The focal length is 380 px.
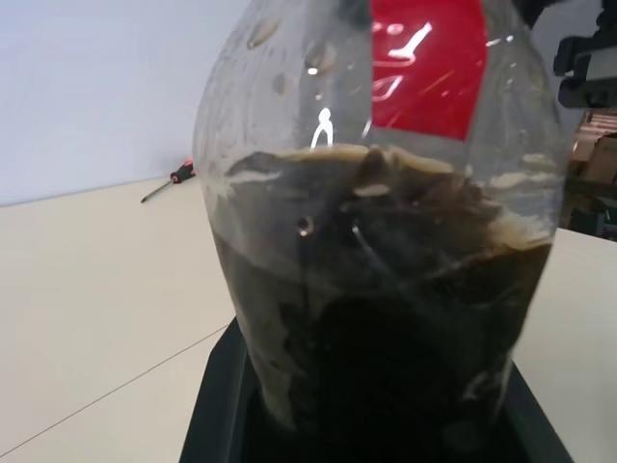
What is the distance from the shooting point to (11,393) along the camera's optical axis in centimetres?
25.4

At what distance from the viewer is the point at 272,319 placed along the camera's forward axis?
0.071m

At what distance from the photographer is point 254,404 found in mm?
67

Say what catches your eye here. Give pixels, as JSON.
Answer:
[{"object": "dark drink", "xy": [387, 319]}]

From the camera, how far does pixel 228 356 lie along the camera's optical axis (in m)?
0.073

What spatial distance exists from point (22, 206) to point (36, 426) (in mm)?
423

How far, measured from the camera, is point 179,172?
0.675 m

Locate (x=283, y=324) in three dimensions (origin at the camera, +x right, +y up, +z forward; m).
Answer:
(-0.005, -0.017, 0.070)

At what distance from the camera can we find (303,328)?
69 mm

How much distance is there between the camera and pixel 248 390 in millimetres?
68

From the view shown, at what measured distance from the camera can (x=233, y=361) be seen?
0.236 ft

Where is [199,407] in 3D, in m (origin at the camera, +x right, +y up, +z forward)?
(-0.019, -0.030, 0.064)
